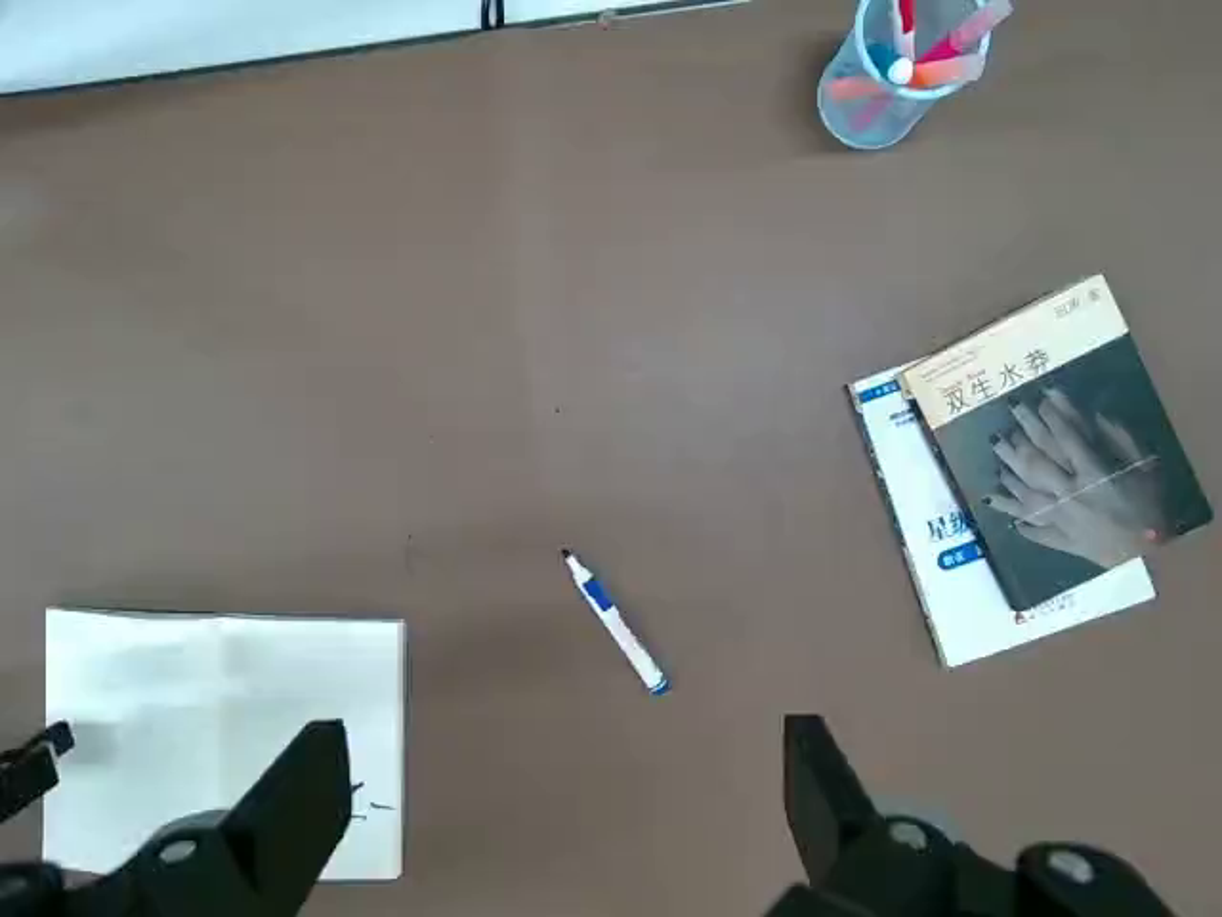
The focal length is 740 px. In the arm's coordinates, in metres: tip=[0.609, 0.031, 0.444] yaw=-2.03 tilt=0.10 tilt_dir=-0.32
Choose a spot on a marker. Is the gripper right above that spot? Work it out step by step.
Marker: pixel (615, 623)
Spot straight below the gripper: (612, 522)
Error right in the picture ~ 0.002 m
Error up in the picture ~ -0.079 m
Picture right, in the arm's axes = (cos(yaw), sin(yaw)) = (cos(-2.03), sin(-2.03)) = (-0.443, -0.896)
Picture up, in the arm's axes = (-sin(yaw), cos(yaw)) = (0.896, -0.443)
Move = error right * picture right + error up * picture up = 0.002 * (-0.443, -0.896) + (-0.079) * (0.896, -0.443) = (-0.072, 0.033) m
Goal = tip + move = (0.609, 0.031) + (-0.072, 0.033) = (0.537, 0.064) m
Length of the move = sqrt((-0.072)**2 + 0.033**2) = 0.079 m
Lined up (within 0.02 m)? 0.079 >= 0.02, so no
